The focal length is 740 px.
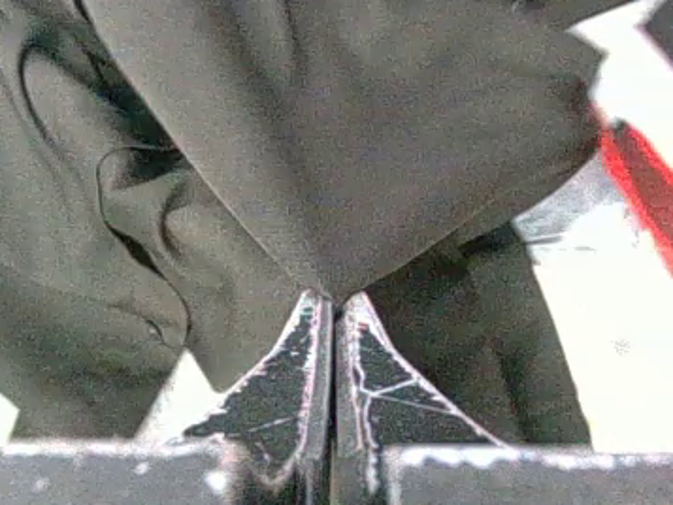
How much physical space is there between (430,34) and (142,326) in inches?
7.22

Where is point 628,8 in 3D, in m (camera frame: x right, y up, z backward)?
(0.146, 0.122, -0.361)

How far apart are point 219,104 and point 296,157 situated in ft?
0.099

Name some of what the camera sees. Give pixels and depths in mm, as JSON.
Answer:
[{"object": "shirt", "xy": [291, 97], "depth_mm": 256}]

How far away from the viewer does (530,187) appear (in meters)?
0.282

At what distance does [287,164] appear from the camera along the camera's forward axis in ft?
0.781

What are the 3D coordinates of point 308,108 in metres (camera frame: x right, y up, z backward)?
(-0.010, 0.051, -0.256)

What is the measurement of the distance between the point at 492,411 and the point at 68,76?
8.89 inches

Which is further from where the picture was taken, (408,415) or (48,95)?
(48,95)

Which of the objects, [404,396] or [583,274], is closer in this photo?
[404,396]

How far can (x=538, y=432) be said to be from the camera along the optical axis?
31.5 centimetres

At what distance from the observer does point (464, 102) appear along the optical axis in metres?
0.273

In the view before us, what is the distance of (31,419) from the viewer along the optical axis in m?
0.332

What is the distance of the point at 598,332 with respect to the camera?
33.1cm

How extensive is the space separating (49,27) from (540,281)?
24.1 centimetres

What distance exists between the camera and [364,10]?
11.30 inches

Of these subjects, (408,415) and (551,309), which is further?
(551,309)

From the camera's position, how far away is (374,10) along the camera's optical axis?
287mm
